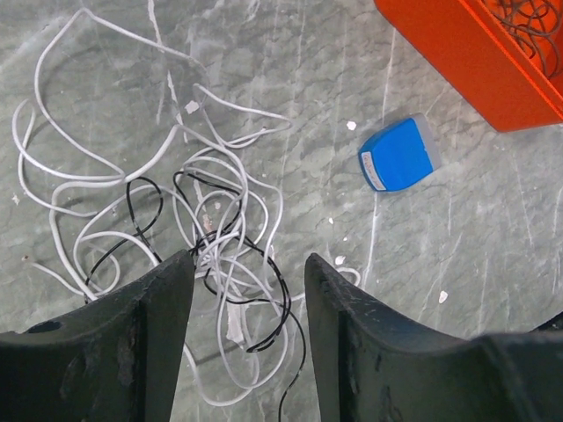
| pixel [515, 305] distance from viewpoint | 35.4 centimeters |
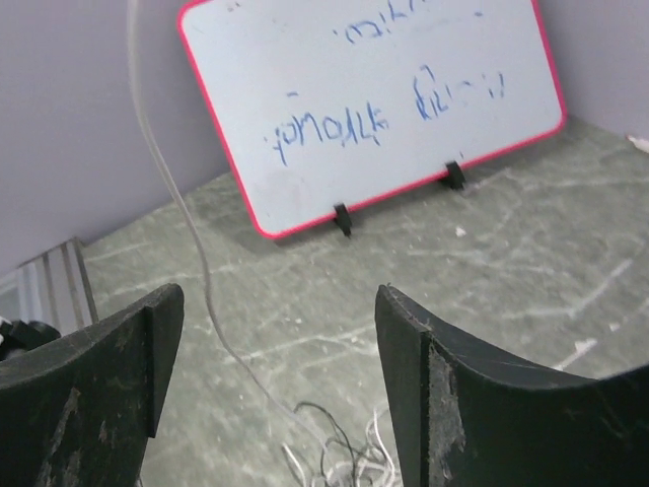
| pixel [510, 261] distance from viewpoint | 50.3 centimeters |
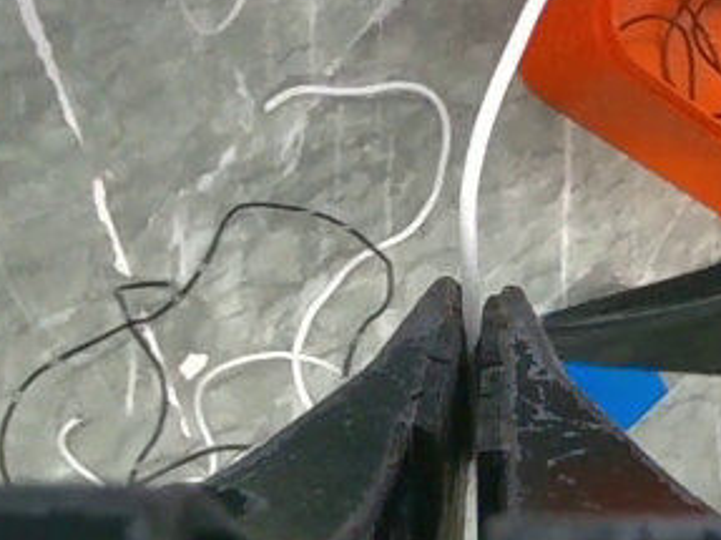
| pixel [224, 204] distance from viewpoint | 35.4 centimeters |
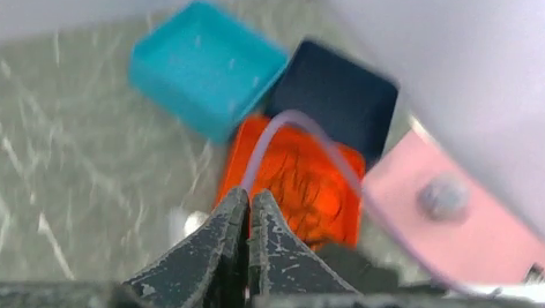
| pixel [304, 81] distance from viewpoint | 84.2 centimeters |
